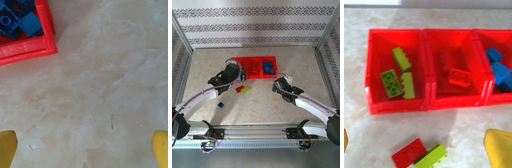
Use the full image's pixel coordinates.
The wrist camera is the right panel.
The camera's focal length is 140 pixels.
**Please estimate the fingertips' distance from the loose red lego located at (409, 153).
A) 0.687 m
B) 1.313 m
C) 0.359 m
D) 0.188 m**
D

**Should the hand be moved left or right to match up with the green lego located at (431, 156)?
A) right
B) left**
A

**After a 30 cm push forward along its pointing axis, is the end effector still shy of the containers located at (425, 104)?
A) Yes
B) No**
B

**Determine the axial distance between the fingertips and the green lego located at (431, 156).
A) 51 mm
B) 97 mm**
B

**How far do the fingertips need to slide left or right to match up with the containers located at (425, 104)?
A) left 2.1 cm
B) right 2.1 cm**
B

